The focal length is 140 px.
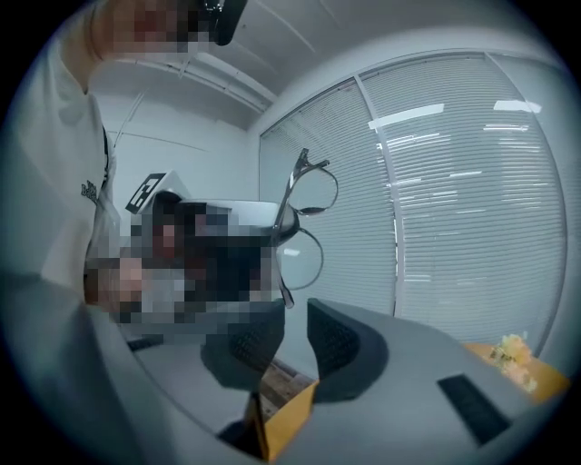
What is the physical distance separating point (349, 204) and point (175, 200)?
777mm

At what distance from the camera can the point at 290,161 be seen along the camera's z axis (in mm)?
1018

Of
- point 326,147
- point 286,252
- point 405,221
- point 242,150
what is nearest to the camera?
point 405,221

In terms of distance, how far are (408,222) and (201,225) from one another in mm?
763

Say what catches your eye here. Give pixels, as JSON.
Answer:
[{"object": "glasses", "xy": [314, 190]}]

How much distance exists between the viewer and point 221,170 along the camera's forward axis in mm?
1245

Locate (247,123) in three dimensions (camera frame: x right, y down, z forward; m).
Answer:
(-0.610, -1.432, 1.492)

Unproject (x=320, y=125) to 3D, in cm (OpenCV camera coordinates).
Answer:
(19.9, -76.3, 84.2)

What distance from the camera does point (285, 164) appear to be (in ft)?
3.464

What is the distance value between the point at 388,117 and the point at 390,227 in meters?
0.632

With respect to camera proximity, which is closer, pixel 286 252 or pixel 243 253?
pixel 243 253

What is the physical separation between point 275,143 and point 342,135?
66.0 cm

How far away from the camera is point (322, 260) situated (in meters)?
0.842

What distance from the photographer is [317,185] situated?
869 millimetres

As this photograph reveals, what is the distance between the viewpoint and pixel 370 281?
2.158ft

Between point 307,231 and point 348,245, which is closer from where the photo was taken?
point 348,245

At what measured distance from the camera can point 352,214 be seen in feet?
2.385

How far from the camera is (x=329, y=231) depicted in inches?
32.17
